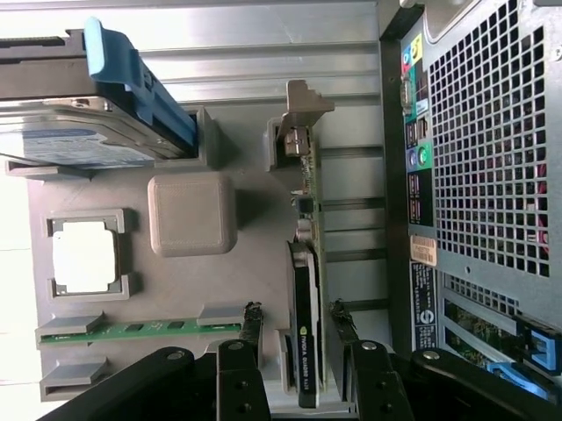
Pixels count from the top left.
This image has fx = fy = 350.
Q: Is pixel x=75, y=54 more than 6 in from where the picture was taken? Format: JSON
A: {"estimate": false}
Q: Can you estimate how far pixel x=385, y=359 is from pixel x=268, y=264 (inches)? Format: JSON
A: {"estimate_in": 6.7}
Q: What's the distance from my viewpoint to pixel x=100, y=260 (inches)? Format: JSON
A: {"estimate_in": 9.4}
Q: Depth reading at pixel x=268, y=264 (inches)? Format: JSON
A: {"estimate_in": 10.3}
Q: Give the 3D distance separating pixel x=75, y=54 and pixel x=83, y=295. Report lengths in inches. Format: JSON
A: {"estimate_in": 7.5}
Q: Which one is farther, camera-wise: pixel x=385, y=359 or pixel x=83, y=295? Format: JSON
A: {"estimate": "pixel x=83, y=295"}
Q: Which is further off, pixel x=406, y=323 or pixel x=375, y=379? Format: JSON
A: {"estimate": "pixel x=406, y=323"}
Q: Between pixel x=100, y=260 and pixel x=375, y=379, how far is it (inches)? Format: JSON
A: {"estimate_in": 8.4}
